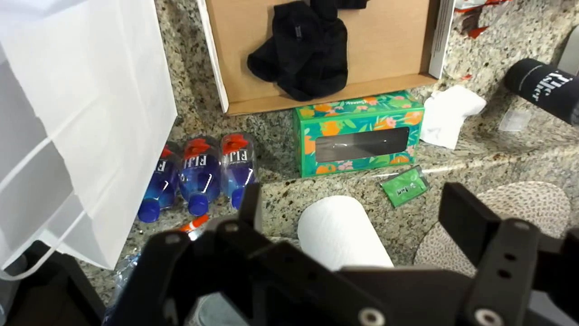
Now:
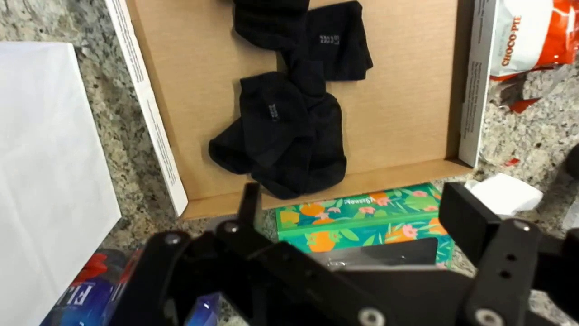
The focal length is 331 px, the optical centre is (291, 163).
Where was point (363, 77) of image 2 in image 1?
[364, 6]
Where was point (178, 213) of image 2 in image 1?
[225, 111]
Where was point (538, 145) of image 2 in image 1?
[486, 64]
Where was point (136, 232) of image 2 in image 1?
[187, 128]
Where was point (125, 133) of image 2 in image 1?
[184, 48]
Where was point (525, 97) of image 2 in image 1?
[480, 25]
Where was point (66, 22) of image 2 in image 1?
out of view
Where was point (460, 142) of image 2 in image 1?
[430, 60]
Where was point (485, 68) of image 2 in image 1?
[451, 2]
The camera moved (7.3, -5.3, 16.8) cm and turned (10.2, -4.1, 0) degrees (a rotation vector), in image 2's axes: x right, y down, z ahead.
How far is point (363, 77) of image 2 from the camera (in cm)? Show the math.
Same point in image 1: (364, 6)
Lens distortion: small
Without the rotation = (364, 6) rotated by (-10.2, 4.1, 0) degrees = (384, 71)
Shift in x = 384 − 363 = 21 px
Pixels from centre = 384 − 291 = 93 px
Depth = (focal length × move right − pixels from centre × move ahead) / shift = (331 × 7.3 − 93 × 16.8) / 21 = (2416.3 − 1562.4) / 21 = 853.9 / 21 = 40.7 cm
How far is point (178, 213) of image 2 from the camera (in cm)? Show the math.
Same point in image 1: (225, 111)
Lens distortion: small
Without the rotation = (225, 111) rotated by (-10.2, 4.1, 0) degrees = (250, 171)
Shift in x = 250 − 178 = 72 px
Pixels from centre = 250 − 291 = -41 px
Depth = (focal length × move right − pixels from centre × move ahead) / shift = (331 × 7.3 − (-41) × 16.8) / 72 = (2416.3 − (-688.8)) / 72 = 3105.1 / 72 = 43.1 cm
